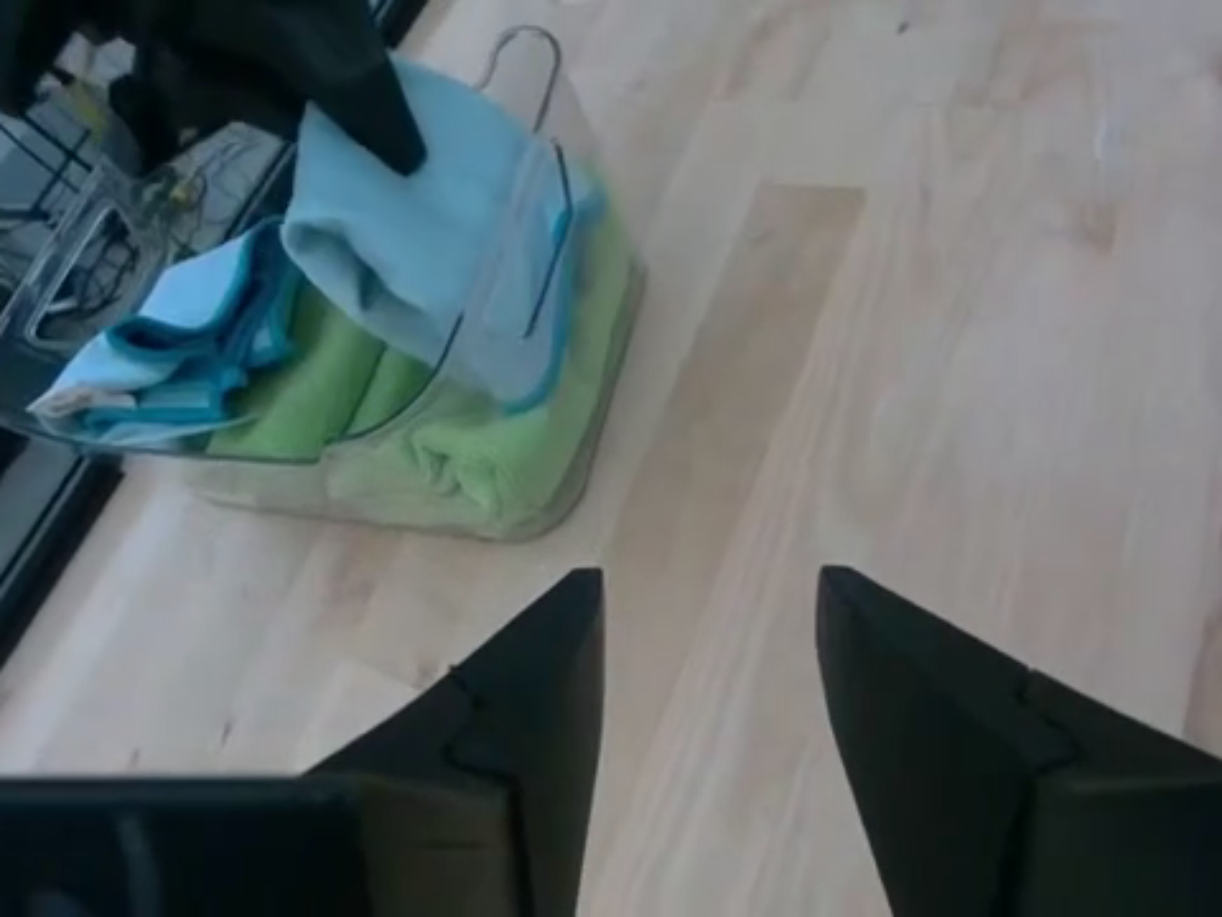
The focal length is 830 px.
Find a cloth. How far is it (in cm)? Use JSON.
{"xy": [301, 403], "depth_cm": 32.7}
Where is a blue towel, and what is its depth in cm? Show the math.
Location: (418, 250)
Endpoints: (298, 149), (554, 280)
Size in pixels = √((554 − 298)² + (280 − 149)²) = 288 px
True size ≈ 8.9 cm
Depth = focal length × true size / size in pixels = 830 × 8.9 / 288 = 25.6 cm
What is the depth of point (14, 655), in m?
0.421
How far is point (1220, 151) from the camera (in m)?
0.284
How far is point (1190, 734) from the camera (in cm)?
21.5
